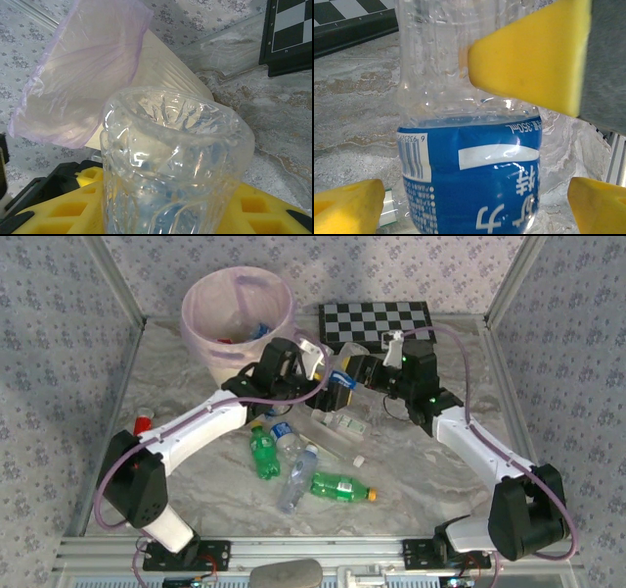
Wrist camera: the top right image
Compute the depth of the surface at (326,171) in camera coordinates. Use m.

0.241 m

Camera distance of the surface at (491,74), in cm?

6.7 cm

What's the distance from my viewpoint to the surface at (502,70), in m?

0.064 m

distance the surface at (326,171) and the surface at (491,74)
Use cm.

27.3 cm

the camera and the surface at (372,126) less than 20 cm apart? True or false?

false

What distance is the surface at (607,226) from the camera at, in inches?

2.6 in

